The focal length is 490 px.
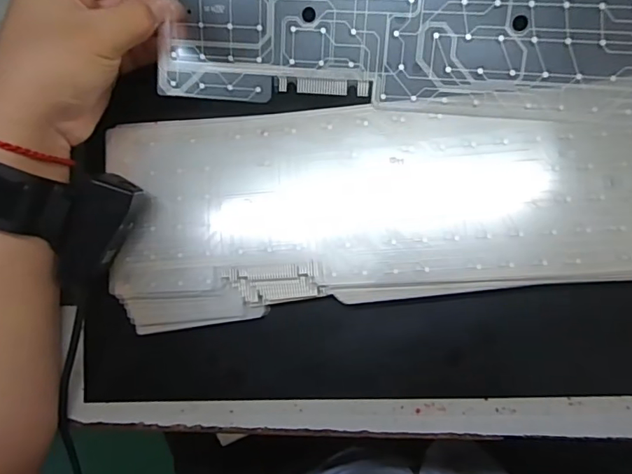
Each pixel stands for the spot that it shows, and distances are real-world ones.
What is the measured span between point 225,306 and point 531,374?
0.642 ft

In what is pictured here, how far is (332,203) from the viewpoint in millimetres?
308

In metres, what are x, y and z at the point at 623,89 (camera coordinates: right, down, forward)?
(0.180, -0.085, 0.285)

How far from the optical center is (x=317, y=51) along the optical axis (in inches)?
12.21

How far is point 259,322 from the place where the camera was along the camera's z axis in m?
0.324

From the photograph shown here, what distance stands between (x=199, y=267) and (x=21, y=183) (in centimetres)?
11.0

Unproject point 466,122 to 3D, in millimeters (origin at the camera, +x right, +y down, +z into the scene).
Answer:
(92, -70, 300)

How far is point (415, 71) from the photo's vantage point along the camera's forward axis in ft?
0.990

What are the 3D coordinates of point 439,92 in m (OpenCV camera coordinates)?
(0.075, -0.088, 0.301)

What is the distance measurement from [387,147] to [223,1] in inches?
5.35

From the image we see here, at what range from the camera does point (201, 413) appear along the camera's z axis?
327 millimetres

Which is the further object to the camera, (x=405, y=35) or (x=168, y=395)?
(x=168, y=395)

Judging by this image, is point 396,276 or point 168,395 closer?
point 396,276

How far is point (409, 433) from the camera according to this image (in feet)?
1.006

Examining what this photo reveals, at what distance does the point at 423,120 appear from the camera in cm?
30.4

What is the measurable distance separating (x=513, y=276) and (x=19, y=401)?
0.302 m

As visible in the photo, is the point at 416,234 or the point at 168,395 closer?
the point at 416,234

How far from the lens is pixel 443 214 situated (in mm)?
296

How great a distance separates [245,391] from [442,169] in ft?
0.626

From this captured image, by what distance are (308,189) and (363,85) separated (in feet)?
0.239

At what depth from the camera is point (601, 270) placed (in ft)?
0.925
